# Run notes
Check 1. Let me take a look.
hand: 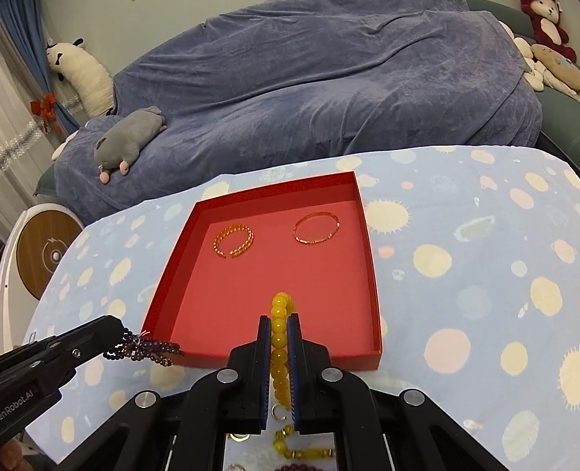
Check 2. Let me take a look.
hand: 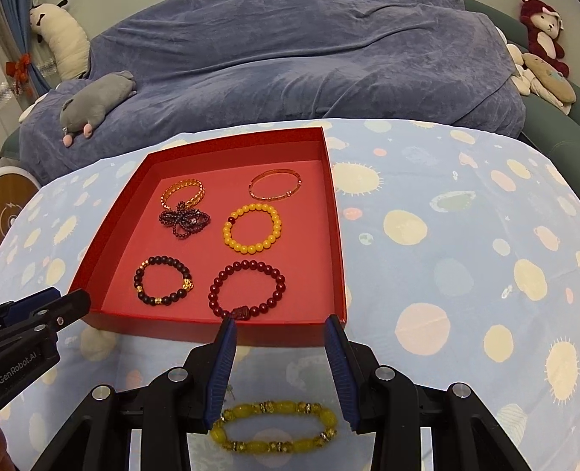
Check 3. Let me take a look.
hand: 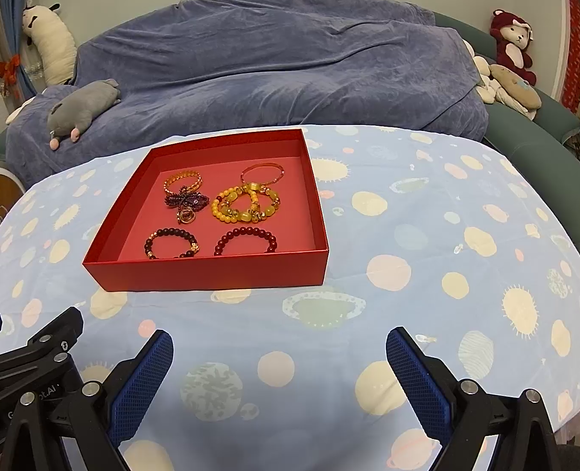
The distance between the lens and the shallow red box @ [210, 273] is 22cm.
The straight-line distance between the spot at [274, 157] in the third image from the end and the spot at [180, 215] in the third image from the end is 48cm.
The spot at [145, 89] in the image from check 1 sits 122cm from the camera.
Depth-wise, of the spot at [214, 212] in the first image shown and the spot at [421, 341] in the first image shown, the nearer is the spot at [421, 341] in the first image shown.
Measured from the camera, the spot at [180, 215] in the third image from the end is 47cm away.
